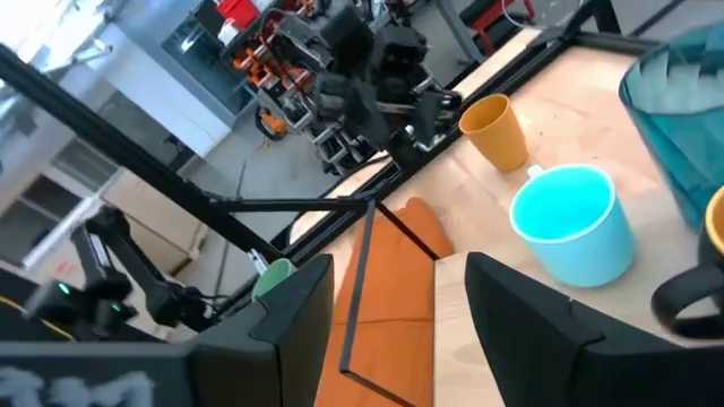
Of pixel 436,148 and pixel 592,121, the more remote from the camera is pixel 436,148.
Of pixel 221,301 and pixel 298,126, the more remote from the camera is pixel 298,126.
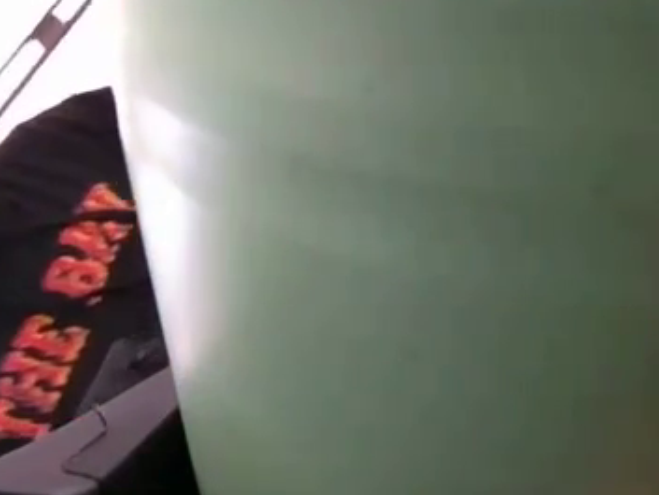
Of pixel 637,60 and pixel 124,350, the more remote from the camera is pixel 124,350.
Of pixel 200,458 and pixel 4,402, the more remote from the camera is pixel 4,402.
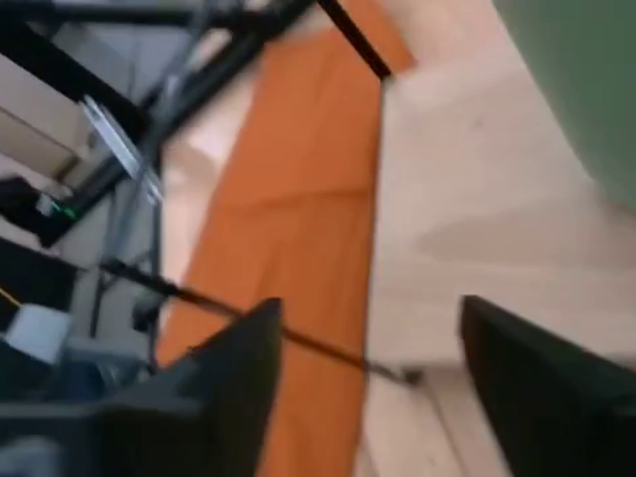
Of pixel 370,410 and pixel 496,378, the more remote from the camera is pixel 370,410.
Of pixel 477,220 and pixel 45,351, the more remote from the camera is pixel 45,351.
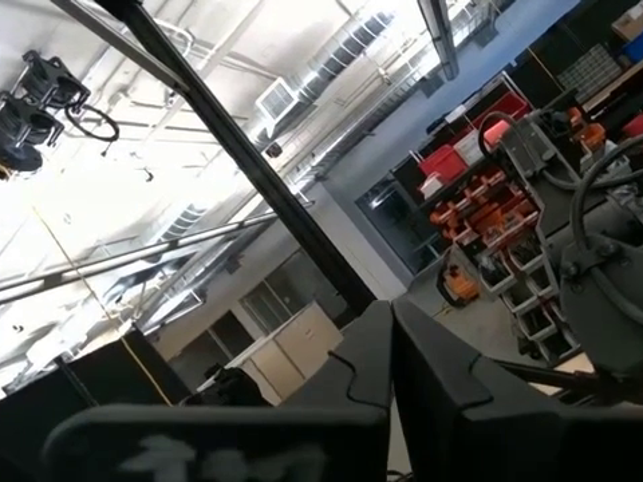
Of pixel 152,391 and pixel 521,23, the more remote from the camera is pixel 521,23.
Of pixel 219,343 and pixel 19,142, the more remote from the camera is pixel 219,343.
